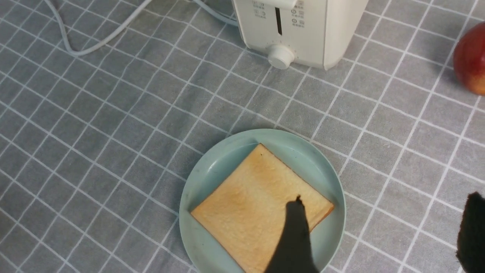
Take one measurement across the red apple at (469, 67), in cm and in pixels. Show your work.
Real size ≈ 6.4 cm
Endpoints: (469, 30), (469, 90)
Size in the image = 90 - 30 = 60 px
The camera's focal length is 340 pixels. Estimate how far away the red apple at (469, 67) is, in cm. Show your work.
Distance = focal length · real size / size in the image = 340 · 6.4 / 60 = 36.3 cm
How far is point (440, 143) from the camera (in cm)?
39.2
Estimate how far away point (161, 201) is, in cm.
43.2
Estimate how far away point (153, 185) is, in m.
0.443
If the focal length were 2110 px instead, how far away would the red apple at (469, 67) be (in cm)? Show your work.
Distance = focal length · real size / size in the image = 2110 · 6.4 / 60 = 225.1 cm
